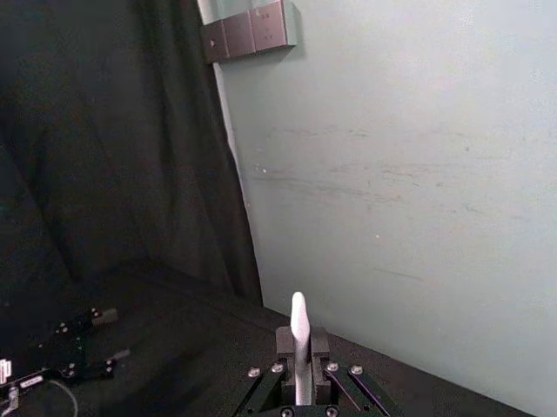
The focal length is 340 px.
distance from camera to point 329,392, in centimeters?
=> I'd estimate 13.6cm.
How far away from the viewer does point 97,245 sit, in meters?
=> It's roughly 0.916m from the lens.
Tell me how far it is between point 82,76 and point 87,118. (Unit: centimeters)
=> My estimate is 9.5cm.
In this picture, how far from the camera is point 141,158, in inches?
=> Somewhere near 36.1in.
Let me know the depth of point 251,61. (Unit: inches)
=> Roughly 33.7in from the viewpoint.
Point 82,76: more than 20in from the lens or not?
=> Yes
